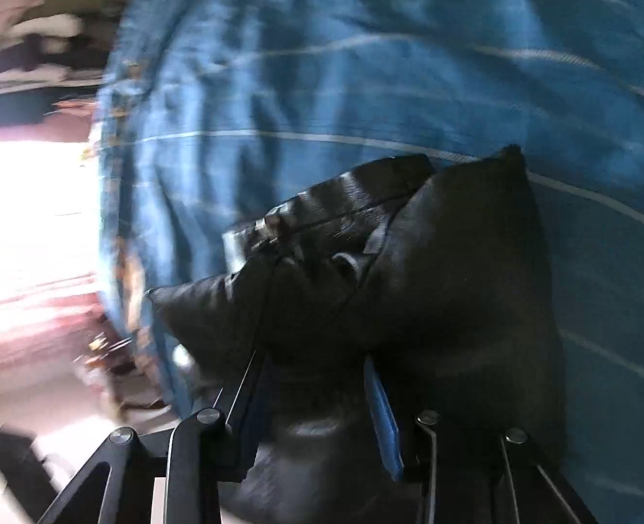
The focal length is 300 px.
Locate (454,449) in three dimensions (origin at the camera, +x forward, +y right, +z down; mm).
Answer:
(58, 33, 46)

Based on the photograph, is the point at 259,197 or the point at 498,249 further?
the point at 259,197

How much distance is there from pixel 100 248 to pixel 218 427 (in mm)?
754

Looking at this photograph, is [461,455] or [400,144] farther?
[400,144]

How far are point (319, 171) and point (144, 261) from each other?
0.345m

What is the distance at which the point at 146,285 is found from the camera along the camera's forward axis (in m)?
0.414

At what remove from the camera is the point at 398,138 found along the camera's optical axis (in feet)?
0.559

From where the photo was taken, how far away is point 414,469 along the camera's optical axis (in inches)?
2.32

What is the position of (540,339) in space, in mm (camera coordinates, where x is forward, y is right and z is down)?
(95, 90, 30)

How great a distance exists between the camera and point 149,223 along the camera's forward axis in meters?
0.381

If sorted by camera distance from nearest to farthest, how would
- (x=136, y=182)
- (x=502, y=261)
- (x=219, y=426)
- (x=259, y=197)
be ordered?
(x=219, y=426)
(x=502, y=261)
(x=259, y=197)
(x=136, y=182)

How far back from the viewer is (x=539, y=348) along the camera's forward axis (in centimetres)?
9.5

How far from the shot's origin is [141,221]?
0.400 metres

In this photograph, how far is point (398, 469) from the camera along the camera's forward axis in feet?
0.201

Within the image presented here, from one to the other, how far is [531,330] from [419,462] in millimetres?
73

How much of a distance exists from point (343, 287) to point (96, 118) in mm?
865

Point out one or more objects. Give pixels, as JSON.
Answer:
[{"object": "black garment", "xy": [416, 268]}]

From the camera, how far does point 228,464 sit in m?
0.060
